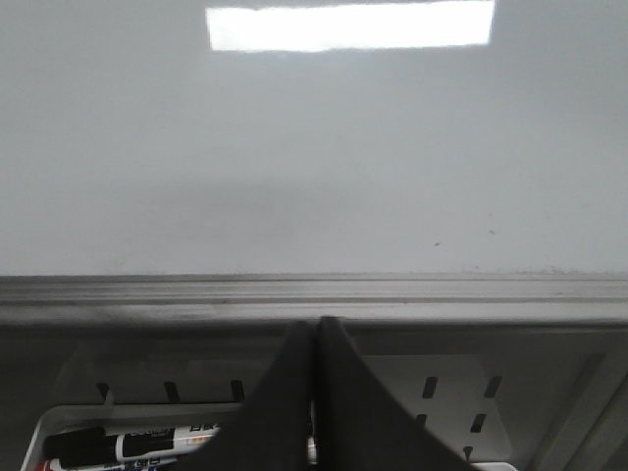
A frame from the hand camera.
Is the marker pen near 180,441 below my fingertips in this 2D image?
Yes.
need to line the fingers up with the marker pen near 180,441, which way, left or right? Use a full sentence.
Relative to my fingers, the marker pen near 180,441 is on my left.
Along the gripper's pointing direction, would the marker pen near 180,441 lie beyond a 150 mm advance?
no
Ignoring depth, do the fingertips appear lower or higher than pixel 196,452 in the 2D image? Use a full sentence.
The fingertips are higher in the 2D image.
